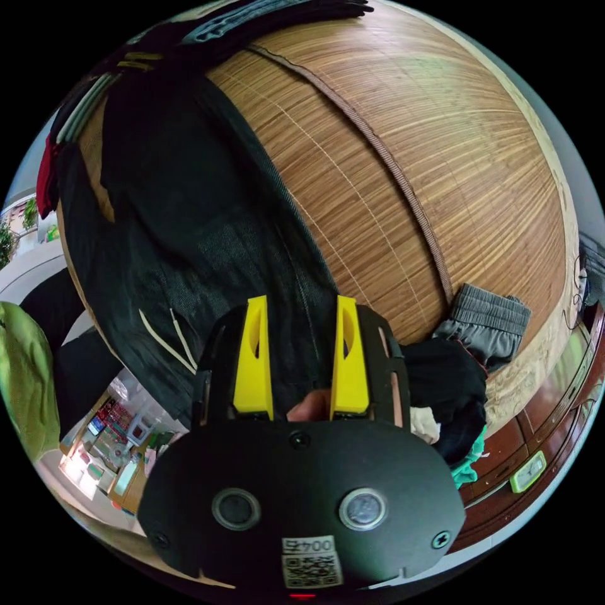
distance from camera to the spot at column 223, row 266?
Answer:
8.1 in.
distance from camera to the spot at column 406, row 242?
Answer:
7.5 in.
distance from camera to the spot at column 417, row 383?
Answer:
8.1 in.
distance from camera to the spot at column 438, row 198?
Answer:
6.3 in.
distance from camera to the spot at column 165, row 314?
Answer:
8.7 in.
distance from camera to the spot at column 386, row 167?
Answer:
6.1 in.
